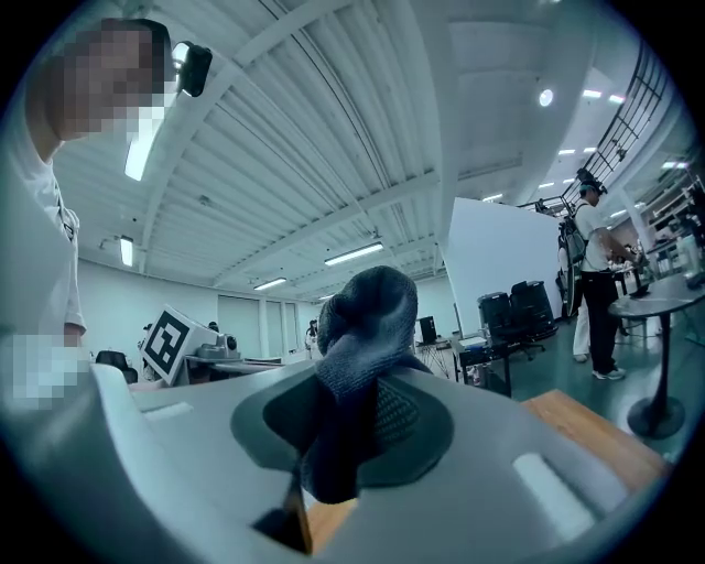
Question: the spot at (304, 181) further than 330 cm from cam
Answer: no

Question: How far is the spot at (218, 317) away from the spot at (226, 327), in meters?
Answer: Somewhere around 0.390 m.

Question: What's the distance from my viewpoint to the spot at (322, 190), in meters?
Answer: 1.911 m, roughly.

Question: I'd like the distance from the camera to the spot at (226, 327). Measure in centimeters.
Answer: I'd say 432.7 cm.

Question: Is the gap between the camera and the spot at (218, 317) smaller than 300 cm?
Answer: no

